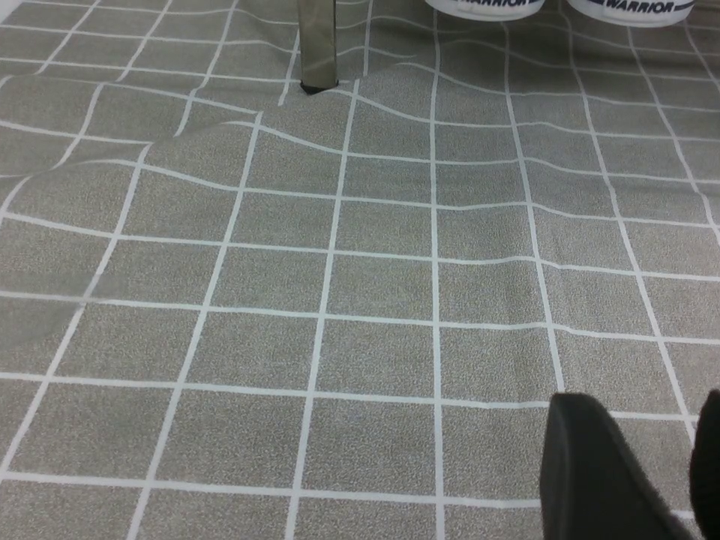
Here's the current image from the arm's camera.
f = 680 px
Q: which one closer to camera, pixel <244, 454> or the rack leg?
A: Pixel <244, 454>.
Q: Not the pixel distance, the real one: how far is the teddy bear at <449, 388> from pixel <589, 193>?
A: No teddy bear in view.
